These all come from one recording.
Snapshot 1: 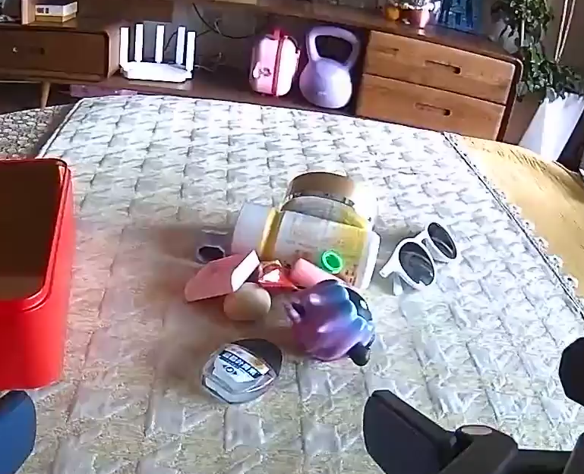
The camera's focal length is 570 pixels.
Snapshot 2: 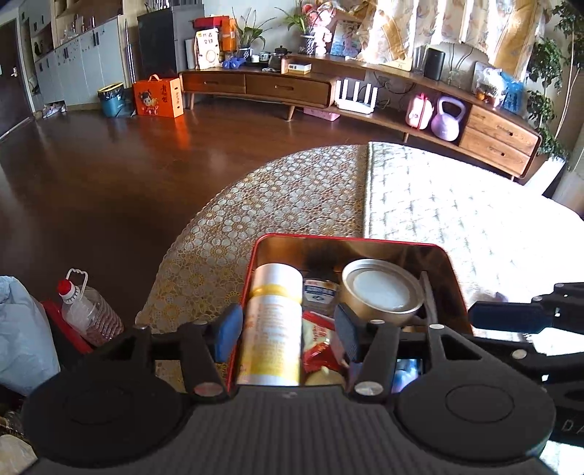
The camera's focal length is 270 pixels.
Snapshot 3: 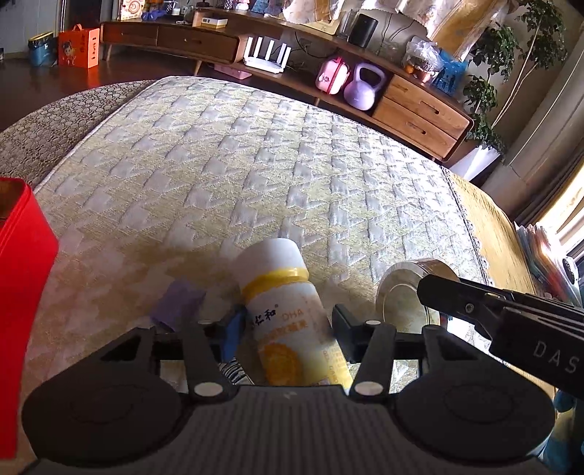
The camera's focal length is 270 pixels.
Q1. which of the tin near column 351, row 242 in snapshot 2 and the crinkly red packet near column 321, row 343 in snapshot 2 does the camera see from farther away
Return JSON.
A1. {"estimate": "tin"}

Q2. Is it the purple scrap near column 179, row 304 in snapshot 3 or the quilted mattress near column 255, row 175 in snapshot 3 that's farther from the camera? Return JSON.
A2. {"estimate": "quilted mattress"}

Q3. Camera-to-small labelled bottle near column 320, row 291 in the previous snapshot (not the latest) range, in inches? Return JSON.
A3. {"estimate_in": 9.8}

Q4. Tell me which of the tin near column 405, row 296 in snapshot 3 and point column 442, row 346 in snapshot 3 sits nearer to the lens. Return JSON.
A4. {"estimate": "point column 442, row 346 in snapshot 3"}

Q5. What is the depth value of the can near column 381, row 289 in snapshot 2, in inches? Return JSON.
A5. {"estimate_in": 9.1}

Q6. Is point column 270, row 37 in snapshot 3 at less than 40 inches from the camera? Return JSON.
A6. {"estimate": false}

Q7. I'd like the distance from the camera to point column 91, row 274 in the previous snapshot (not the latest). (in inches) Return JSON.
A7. {"estimate_in": 34.4}

